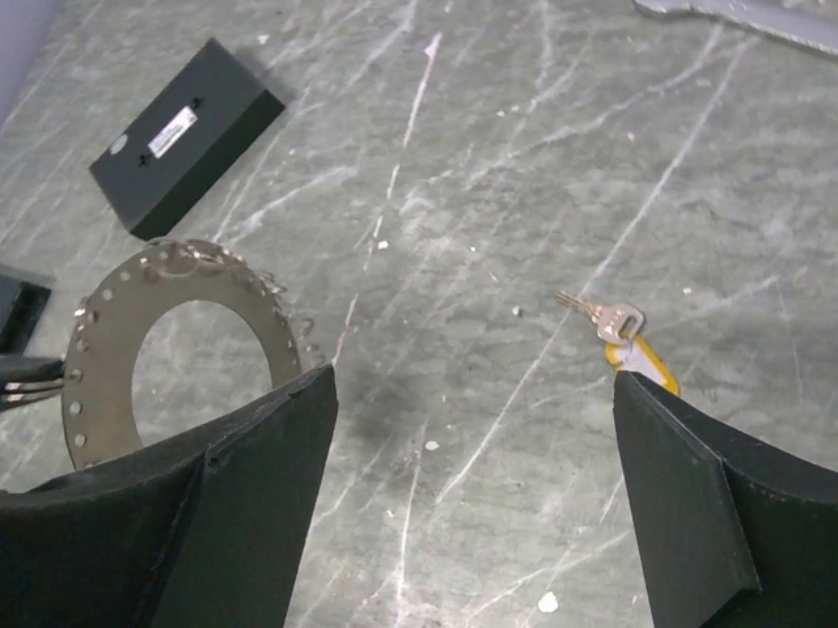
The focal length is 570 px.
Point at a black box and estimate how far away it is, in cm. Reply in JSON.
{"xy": [203, 121], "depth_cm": 45.7}
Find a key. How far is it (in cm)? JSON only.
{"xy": [619, 319], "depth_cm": 32.1}
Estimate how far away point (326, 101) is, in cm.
45.2
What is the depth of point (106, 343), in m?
0.215
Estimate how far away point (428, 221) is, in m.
0.386
